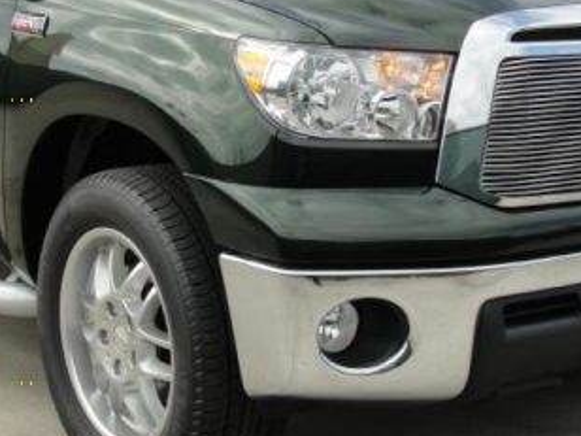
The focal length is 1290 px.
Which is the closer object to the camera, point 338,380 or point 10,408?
point 338,380

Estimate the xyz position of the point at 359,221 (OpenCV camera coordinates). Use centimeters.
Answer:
(15, 1, 280)

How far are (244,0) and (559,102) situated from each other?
0.76 metres

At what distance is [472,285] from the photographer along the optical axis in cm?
285

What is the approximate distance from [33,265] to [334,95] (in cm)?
133

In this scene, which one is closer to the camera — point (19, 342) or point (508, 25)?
point (508, 25)

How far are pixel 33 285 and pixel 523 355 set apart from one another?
5.14ft

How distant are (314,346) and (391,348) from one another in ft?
0.61

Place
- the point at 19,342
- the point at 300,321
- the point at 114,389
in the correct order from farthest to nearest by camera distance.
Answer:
1. the point at 19,342
2. the point at 114,389
3. the point at 300,321

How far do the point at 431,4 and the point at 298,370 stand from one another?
891 millimetres

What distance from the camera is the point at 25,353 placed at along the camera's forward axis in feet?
14.9

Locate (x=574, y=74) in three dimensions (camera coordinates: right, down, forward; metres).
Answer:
(0.65, -0.33, 2.97)

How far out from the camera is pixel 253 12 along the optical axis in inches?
117

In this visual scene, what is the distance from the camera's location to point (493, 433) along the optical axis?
12.7ft

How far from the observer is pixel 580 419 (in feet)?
13.1

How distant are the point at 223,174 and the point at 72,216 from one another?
1.95ft

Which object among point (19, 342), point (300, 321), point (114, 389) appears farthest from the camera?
point (19, 342)

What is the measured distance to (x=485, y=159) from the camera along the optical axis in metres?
2.89

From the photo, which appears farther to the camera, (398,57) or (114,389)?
(114,389)

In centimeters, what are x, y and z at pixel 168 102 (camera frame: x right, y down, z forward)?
(-29, -27, 302)

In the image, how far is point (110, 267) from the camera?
3349 mm

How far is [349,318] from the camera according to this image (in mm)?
2912

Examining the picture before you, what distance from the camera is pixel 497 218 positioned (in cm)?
289
